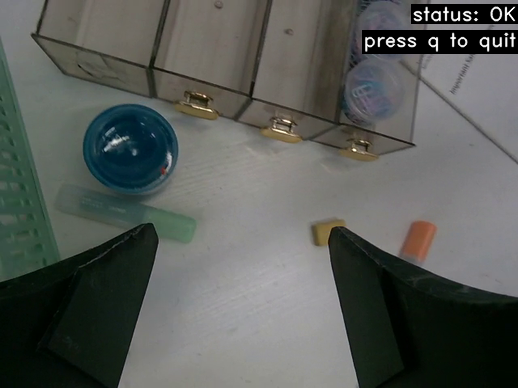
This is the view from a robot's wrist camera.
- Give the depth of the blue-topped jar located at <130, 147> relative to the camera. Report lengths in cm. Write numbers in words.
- twenty-two centimetres
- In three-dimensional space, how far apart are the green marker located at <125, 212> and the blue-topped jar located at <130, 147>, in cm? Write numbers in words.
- seven centimetres
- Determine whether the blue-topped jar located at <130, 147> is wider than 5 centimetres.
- yes
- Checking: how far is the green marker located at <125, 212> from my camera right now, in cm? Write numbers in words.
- twenty-seven centimetres
